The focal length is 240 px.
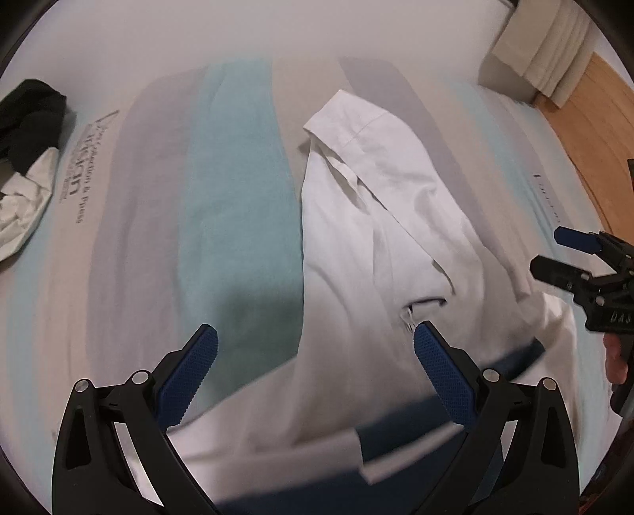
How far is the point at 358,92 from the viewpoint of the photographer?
37.8 centimetres

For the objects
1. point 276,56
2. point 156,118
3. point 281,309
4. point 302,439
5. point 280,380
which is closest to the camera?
point 302,439

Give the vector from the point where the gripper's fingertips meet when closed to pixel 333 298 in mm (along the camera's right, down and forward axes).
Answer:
(15, -5, 70)

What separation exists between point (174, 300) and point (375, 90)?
0.489 m

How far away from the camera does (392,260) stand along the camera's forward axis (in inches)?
9.56

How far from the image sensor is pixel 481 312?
211 millimetres

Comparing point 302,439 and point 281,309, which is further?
point 281,309

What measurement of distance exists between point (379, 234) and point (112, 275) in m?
0.311

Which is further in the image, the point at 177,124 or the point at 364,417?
the point at 177,124

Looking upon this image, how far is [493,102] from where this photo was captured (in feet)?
1.598

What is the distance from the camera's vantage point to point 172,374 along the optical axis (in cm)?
6.9

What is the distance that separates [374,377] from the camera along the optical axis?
181 mm

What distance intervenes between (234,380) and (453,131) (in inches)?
21.20

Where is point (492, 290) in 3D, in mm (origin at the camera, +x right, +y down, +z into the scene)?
(198, 33, 220)

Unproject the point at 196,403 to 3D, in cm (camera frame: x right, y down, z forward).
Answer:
(-10.9, 13.0, 17.9)

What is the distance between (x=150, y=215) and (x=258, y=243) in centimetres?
15.0

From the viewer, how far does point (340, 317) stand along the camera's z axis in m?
0.193

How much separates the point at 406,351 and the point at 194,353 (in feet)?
0.602

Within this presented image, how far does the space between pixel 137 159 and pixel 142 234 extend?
0.476 ft

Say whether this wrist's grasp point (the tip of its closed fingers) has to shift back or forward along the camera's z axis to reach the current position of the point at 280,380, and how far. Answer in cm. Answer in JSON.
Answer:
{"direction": "forward", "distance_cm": 4.9}

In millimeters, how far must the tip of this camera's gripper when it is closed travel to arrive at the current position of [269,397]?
86

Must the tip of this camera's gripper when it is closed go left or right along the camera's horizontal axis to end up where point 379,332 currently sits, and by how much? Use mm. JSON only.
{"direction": "right", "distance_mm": 54}

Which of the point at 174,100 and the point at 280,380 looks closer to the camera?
the point at 280,380

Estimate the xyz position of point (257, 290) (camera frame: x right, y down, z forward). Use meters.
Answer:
(-0.055, 0.028, 0.232)

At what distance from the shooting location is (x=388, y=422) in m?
0.164

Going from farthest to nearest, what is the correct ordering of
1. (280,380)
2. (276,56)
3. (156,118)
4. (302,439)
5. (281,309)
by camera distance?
(276,56), (156,118), (281,309), (280,380), (302,439)

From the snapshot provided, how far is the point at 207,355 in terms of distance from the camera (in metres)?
0.097
